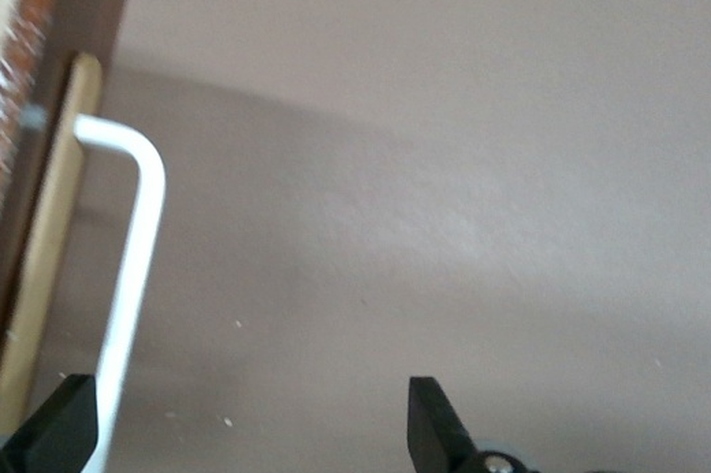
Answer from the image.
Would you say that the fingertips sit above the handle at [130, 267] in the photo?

no

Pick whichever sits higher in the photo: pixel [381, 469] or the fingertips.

the fingertips

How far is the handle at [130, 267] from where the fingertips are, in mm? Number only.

57

